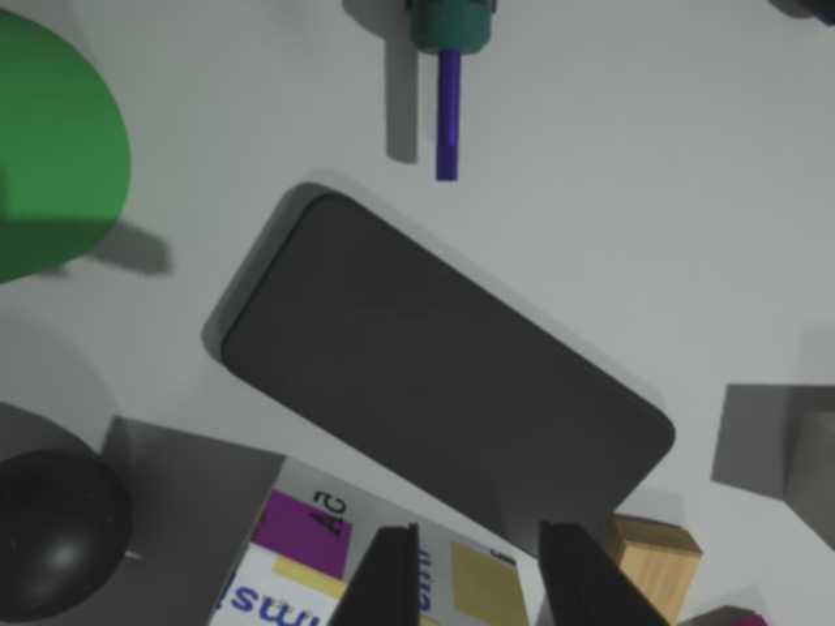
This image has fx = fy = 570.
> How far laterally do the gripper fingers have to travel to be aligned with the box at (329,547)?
3.9 centimeters to the left.
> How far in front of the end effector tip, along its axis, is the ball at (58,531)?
4.8 centimeters.
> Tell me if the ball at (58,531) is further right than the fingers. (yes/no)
No.
